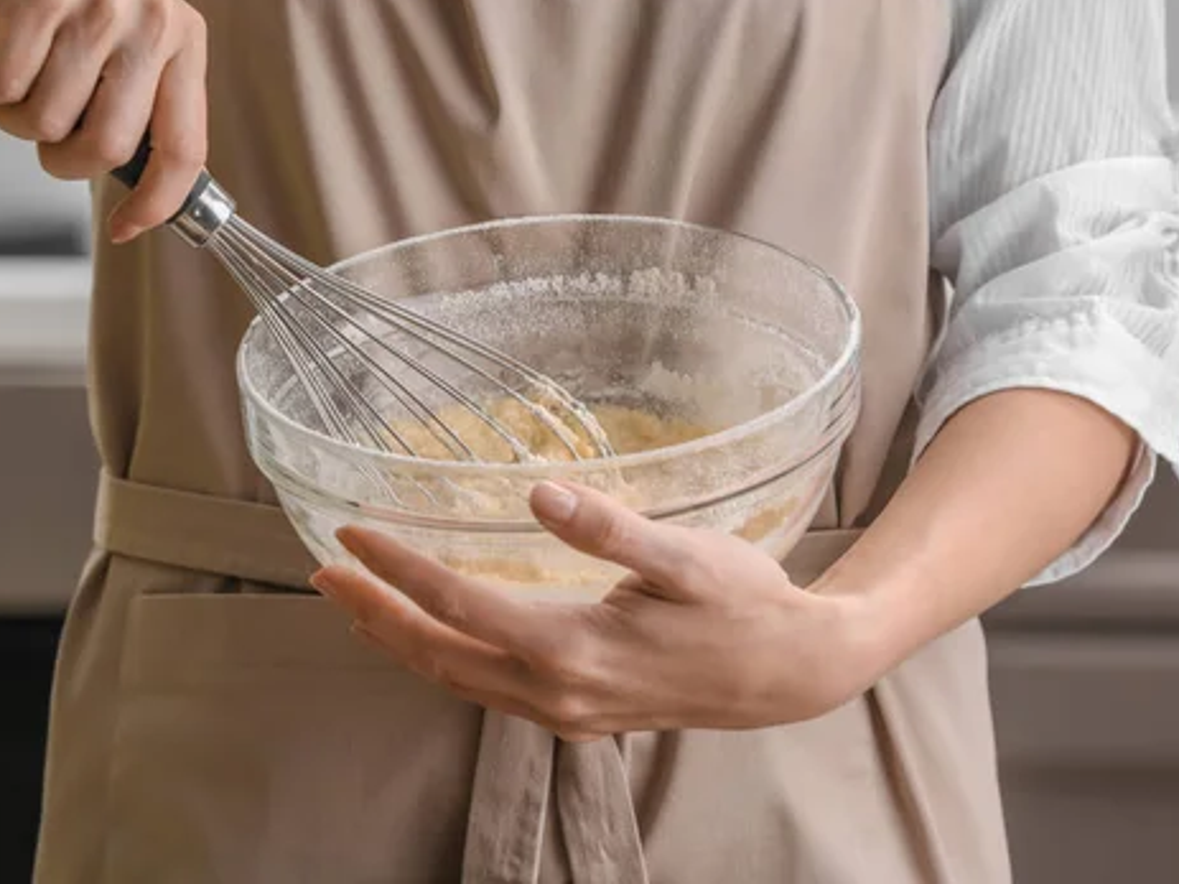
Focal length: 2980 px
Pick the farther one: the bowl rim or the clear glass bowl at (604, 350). the clear glass bowl
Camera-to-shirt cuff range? ~115.3 cm
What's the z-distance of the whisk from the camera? ~112.3 cm
